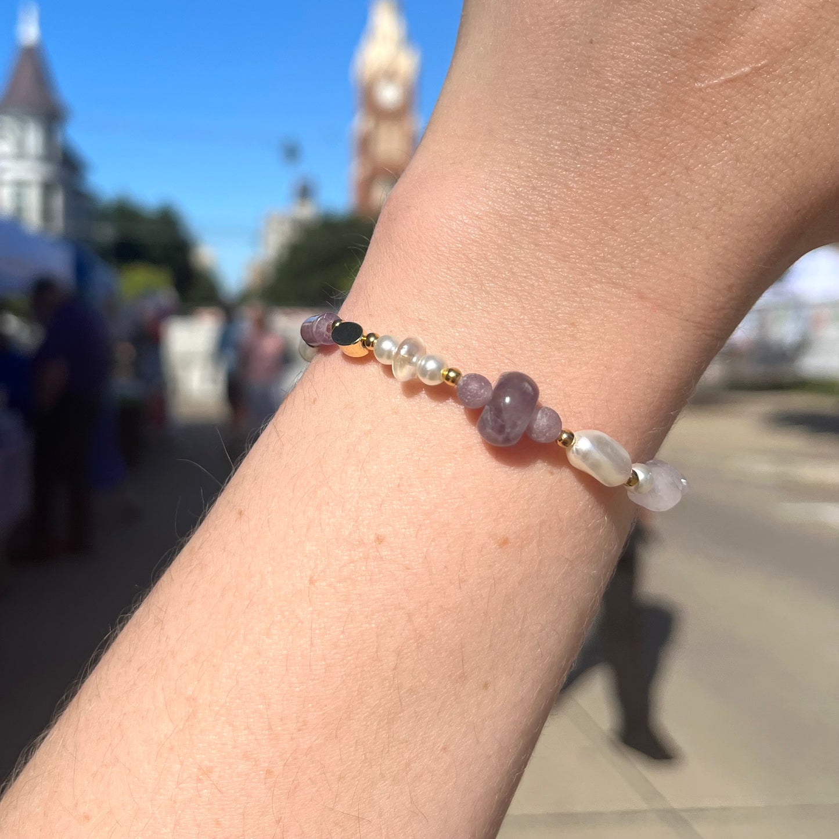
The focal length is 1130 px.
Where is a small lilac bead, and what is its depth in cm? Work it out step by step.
Position in the image: (508, 409)
Edges: (491, 445), (524, 375)
Apparent size = √((524 − 491)² + (445 − 375)²) = 77 px
True size ≈ 1.2 cm
Depth = focal length × true size ÷ apparent size = 1130 × 1.2 ÷ 77 = 17.6 cm
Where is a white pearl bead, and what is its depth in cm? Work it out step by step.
Position in the image: (600, 457)
Edges: (574, 439), (629, 476)
Apparent size = √((629 − 574)² + (476 − 439)²) = 66 px
True size ≈ 1.0 cm
Depth = focal length × true size ÷ apparent size = 1130 × 1.0 ÷ 66 = 17.1 cm
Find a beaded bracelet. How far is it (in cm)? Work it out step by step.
Position in the image: (504, 409)
Edges: (309, 319), (682, 493)
Apparent size = √((682 − 309)² + (493 − 319)²) = 412 px
True size ≈ 6.5 cm
Depth = focal length × true size ÷ apparent size = 1130 × 6.5 ÷ 412 = 17.8 cm
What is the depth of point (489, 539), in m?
0.17
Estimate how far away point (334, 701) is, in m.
0.17
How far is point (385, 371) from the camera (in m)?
0.18
